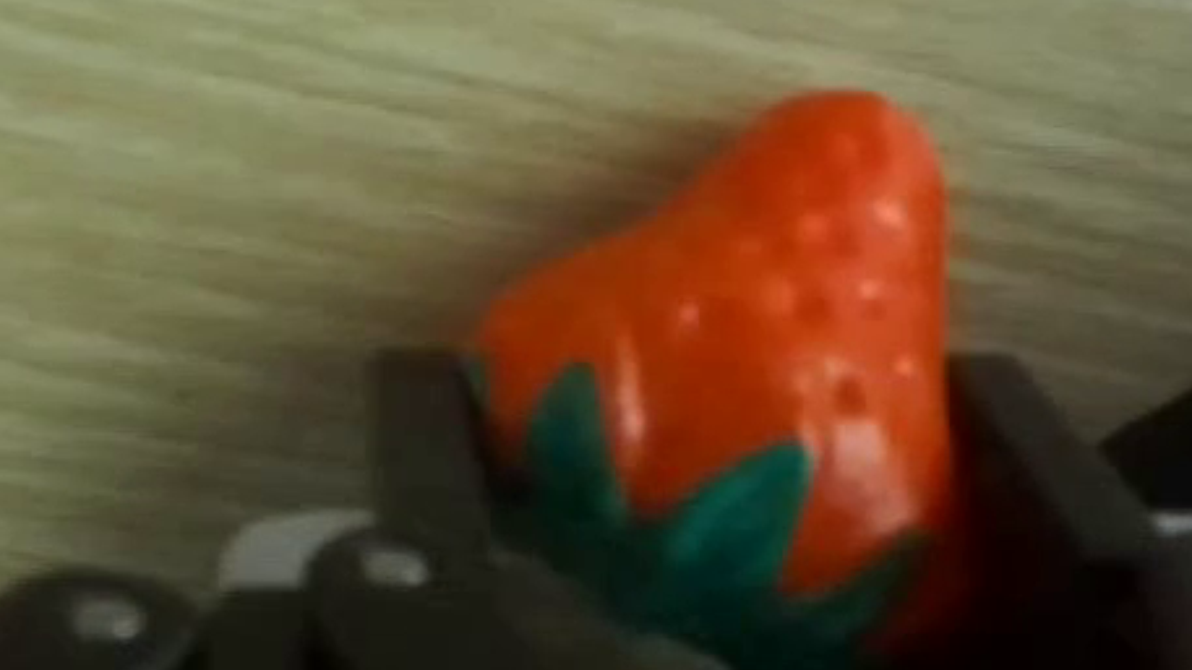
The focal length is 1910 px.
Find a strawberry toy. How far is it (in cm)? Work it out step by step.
Pixel: (783, 301)
Edges: (523, 486), (946, 345)
Size in the image = sqrt((946 - 523)^2 + (486 - 345)^2) = 446 px
Actual size ≈ 3.5 cm
Distance from the camera = focal length * actual size / size in the image = 1910 * 3.5 / 446 = 15.0 cm
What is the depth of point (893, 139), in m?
0.16
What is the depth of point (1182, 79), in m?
0.18
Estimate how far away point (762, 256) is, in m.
0.15
